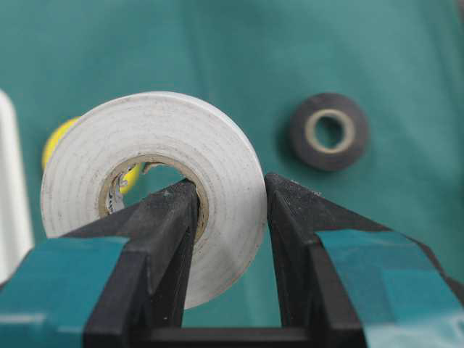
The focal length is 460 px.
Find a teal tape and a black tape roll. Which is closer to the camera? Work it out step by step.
Teal tape: pixel (407, 307), depth ≈ 7.3 cm
Black tape roll: pixel (336, 106), depth ≈ 39.9 cm
Depths: 7.3 < 39.9
Answer: teal tape
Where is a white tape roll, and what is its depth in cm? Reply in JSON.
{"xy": [175, 130], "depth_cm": 14.4}
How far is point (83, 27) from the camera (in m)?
0.42
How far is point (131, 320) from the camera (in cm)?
7.6
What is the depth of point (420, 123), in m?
0.41
